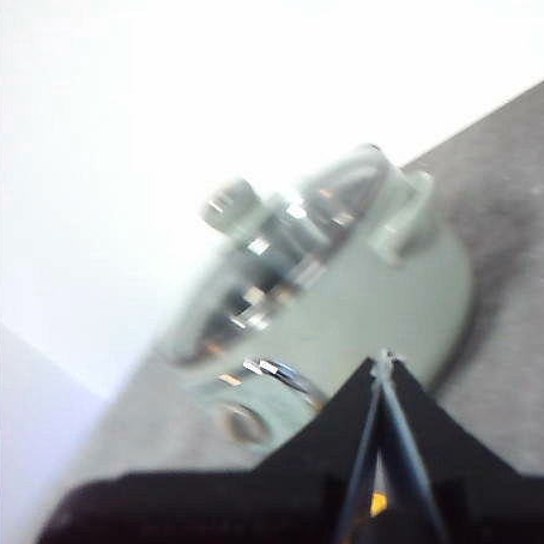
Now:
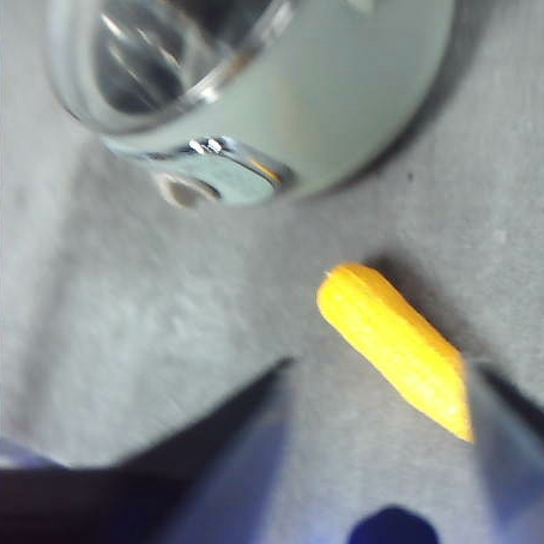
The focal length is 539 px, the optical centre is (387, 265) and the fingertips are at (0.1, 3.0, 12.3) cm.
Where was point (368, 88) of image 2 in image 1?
[395, 330]
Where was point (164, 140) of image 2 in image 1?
[225, 364]
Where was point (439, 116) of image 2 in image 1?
[466, 371]
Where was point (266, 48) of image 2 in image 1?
[304, 288]
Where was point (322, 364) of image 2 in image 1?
out of view
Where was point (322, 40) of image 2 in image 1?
[353, 285]
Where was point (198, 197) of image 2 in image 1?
[251, 430]
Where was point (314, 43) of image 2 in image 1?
[346, 287]
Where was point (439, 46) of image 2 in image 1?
[459, 312]
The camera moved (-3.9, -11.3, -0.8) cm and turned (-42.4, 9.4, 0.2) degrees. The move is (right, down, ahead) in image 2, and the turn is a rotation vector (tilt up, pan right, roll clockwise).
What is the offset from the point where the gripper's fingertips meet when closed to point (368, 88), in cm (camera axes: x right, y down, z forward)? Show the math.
Same point in image 1: (395, 330)
Lens distortion: small
Corrected for the turn = (395, 330) rotated by (42.4, -9.4, -0.2) degrees = (292, -123)
Shift in y = -123 - 88 = -211 px
Pixels from centre = -123 - 265 = -388 px
Depth = (focal length * move down - pixels from centre * move ahead) / shift = (539 * (-11.3) - (-388) * (-0.8)) / (-211) = (-6090.7 - 310.4) / (-211) = -6401.1 / (-211) = 30.3 cm
Right of the camera = (x - centre x) * depth / focal length = (368 - 387) * 30.3 / 539 = -1.1 cm
Down from the camera = (y - centre y) * depth / focal length = (88 - 265) * 30.3 / 539 = -10.0 cm
Offset = (right, down, depth) - fingertips = (-1.1, -10.0, 30.3) - (0.1, 3.0, 12.3) = (-1.2, -13.0, 18.0) cm
Between the fingers? no
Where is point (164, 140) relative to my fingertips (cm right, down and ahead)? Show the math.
Same point in image 1: (225, 364)
Lens distortion: small
Corrected for the turn = (225, 364) rotated by (42.4, -9.4, -0.2) degrees = (81, -81)
Shift in y = -81 - 140 = -221 px
Pixels from centre = -81 - 265 = -346 px
Depth = (focal length * move down - pixels from centre * move ahead) / shift = (539 * (-11.3) - (-346) * (-0.8)) / (-221) = (-6090.7 - 276.8) / (-221) = -6367.5 / (-221) = 28.8 cm
Right of the camera = (x - centre x) * depth / focal length = (164 - 387) * 28.8 / 539 = -11.9 cm
Down from the camera = (y - centre y) * depth / focal length = (140 - 265) * 28.8 / 539 = -6.7 cm
Offset = (right, down, depth) - fingertips = (-11.9, -6.7, 28.8) - (0.1, 3.0, 12.3) = (-12.0, -9.7, 16.5) cm
Between the fingers? no
